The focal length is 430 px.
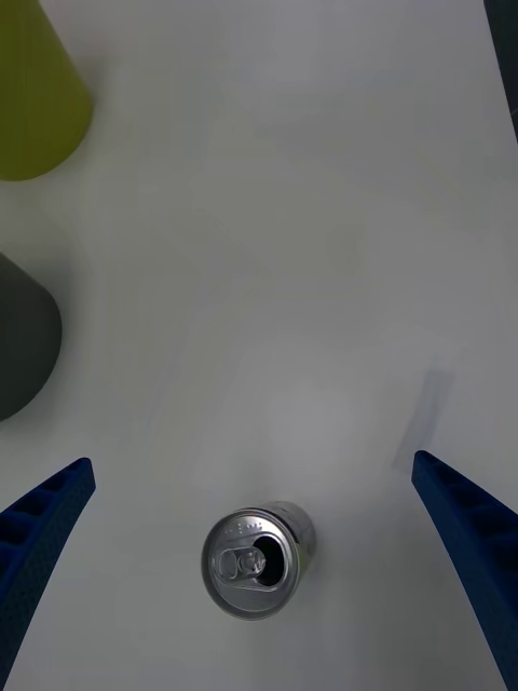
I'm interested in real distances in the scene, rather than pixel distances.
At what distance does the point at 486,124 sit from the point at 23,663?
23.59 inches

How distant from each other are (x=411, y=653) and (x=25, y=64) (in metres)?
0.574

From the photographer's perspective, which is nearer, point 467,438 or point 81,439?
point 467,438

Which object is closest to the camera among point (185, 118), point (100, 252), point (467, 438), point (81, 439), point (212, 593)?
point (212, 593)

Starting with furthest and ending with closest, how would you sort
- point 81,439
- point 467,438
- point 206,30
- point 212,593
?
point 206,30, point 81,439, point 467,438, point 212,593

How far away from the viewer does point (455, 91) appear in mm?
398

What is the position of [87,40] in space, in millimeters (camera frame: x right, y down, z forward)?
(-213, -385, 526)

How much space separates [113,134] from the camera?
0.471m

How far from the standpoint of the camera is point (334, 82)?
1.409 feet

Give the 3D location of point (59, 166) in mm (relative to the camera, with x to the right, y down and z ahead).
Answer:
(-223, -204, 475)

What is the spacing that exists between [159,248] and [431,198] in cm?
25.5

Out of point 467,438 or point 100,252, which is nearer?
point 467,438

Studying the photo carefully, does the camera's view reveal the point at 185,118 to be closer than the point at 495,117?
No

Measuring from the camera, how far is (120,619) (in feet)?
1.067

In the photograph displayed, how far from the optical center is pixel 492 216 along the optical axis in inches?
14.02

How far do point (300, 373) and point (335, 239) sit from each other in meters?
0.126

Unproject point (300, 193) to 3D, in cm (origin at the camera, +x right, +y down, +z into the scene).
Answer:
(4.1, -14.5, 40.0)

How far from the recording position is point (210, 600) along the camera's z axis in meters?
0.316

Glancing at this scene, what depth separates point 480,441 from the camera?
31.0 centimetres

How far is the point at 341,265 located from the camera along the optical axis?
1.216ft

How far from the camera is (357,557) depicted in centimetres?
30.5

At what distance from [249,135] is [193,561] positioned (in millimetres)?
399

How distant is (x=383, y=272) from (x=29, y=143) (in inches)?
15.18
